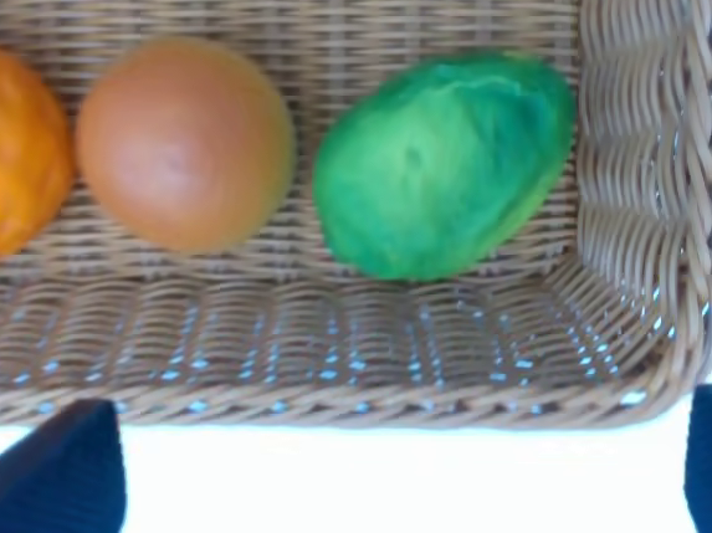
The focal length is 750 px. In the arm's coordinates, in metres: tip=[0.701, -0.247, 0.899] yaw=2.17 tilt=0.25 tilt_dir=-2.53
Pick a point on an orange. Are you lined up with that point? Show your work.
Orange: at (26, 148)
Where the gripper would land: (391, 289)
Gap right in the image ≈ -0.112 m
Gap up in the image ≈ 0.044 m
Image right, in the arm's axes = (cos(yaw), sin(yaw)) = (cos(2.17), sin(2.17)) = (-0.564, 0.826)
Image up, in the arm's axes = (-sin(yaw), cos(yaw)) = (-0.826, -0.564)
Move = gap right × image right + gap up × image up = -0.112 × (-0.564, 0.826) + 0.044 × (-0.826, -0.564) = (0.027, -0.117) m
Target = tip + move = (0.701, -0.247) + (0.027, -0.117) = (0.728, -0.364) m
Distance to move = √(0.027² + (-0.117)²) = 0.120 m
Lined up (within 0.02 m)? 0.120 ≥ 0.02, so no
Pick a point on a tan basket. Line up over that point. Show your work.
Tan basket: at (595, 318)
Where the gripper would land: (391, 289)
Gap right in the image ≈ 0.065 m
Gap up in the image ≈ -0.012 m
Image right, in the arm's axes = (cos(yaw), sin(yaw)) = (cos(2.17), sin(2.17)) = (-0.564, 0.826)
Image up, in the arm's axes = (-sin(yaw), cos(yaw)) = (-0.826, -0.564)
Move = gap right × image right + gap up × image up = 0.065 × (-0.564, 0.826) + (-0.012) × (-0.826, -0.564) = (-0.027, 0.060) m
Target = tip + move = (0.701, -0.247) + (-0.027, 0.060) = (0.674, -0.187) m
Distance to move = √((-0.027)² + 0.060²) = 0.066 m
Lined up before the move (within 0.02 m)? 0.066 ≥ 0.02, so no
